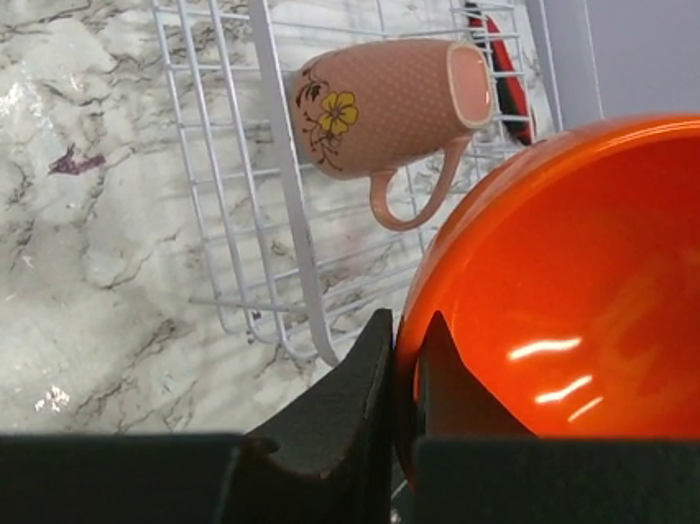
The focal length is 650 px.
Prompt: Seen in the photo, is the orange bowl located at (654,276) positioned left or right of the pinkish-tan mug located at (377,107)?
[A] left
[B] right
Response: [B] right

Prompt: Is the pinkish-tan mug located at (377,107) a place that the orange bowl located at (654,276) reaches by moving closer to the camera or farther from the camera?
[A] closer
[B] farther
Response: [B] farther

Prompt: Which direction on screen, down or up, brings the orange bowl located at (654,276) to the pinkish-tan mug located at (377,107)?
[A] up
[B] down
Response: [A] up

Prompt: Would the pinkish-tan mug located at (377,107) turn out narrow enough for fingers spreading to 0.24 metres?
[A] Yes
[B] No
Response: [A] Yes

